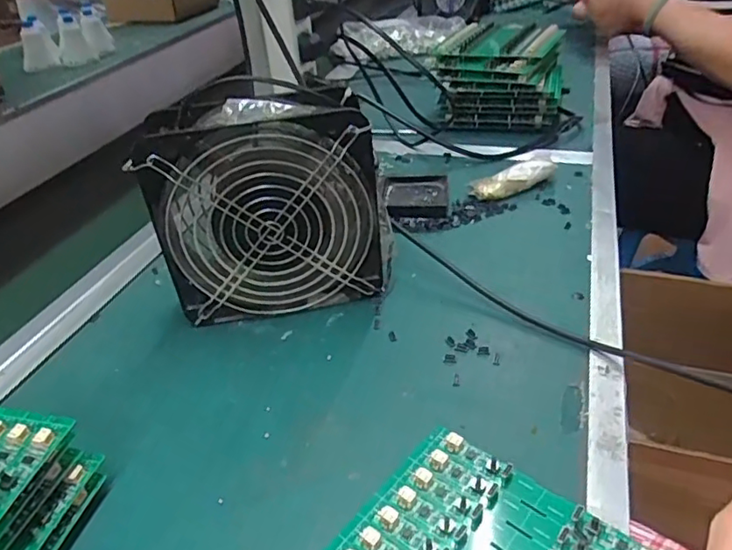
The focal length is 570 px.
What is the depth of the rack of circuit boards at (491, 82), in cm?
70.2
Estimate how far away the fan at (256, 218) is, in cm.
41.3
